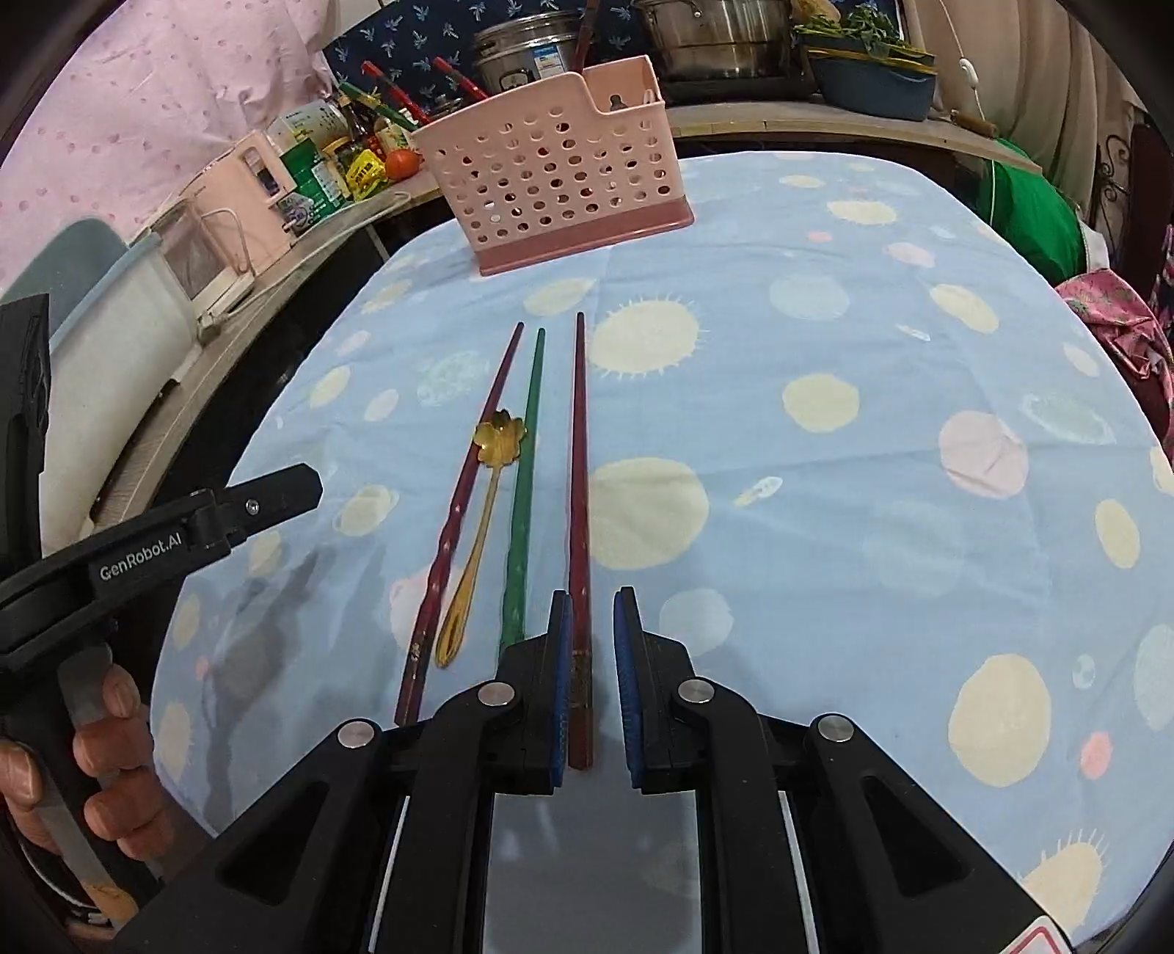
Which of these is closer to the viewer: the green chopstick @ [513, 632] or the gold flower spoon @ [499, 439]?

green chopstick

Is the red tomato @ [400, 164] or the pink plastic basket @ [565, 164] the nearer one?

pink plastic basket

